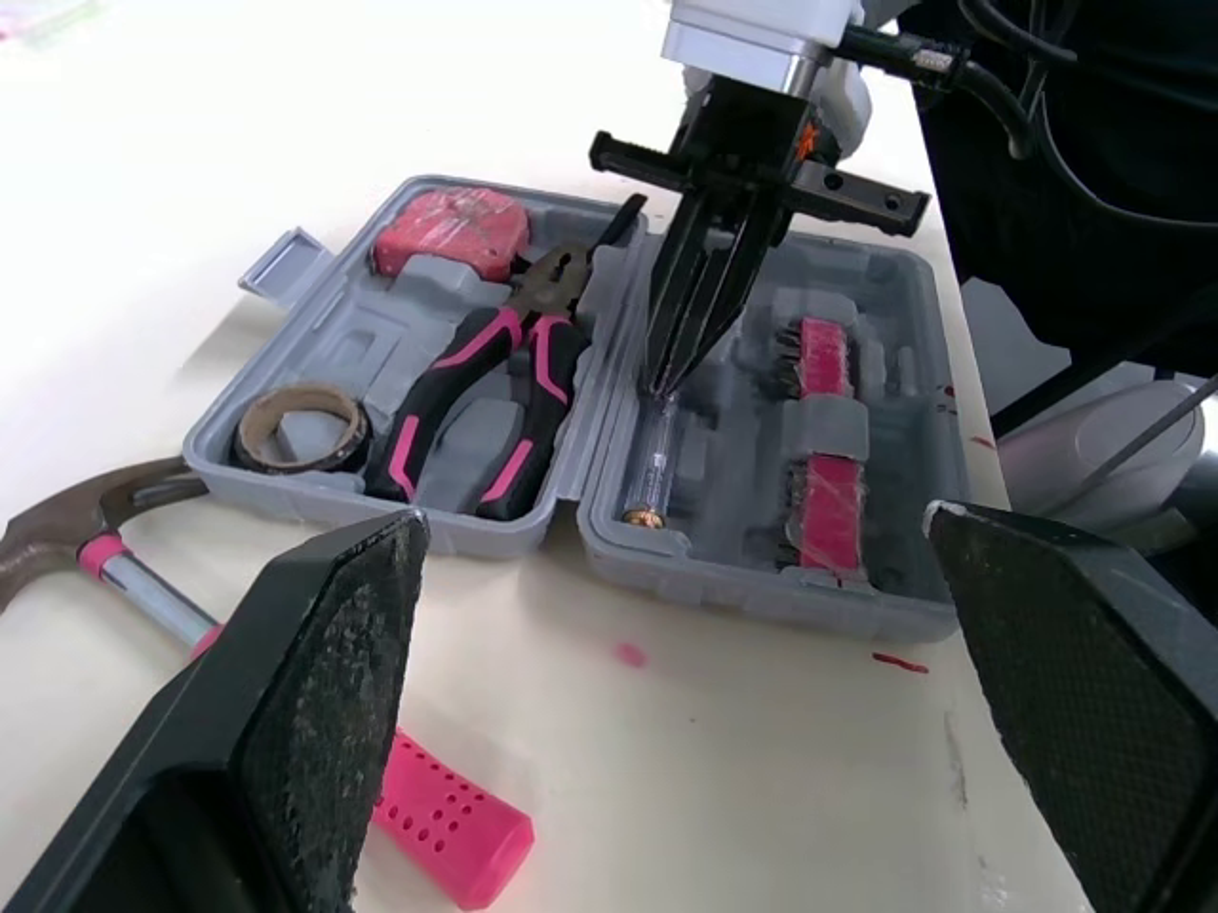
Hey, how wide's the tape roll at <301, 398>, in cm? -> 4.2 cm
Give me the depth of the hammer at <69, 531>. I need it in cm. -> 21.6 cm
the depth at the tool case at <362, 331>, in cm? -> 29.0 cm
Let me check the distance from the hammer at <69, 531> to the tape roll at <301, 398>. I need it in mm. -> 77 mm
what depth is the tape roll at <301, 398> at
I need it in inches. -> 9.8 in
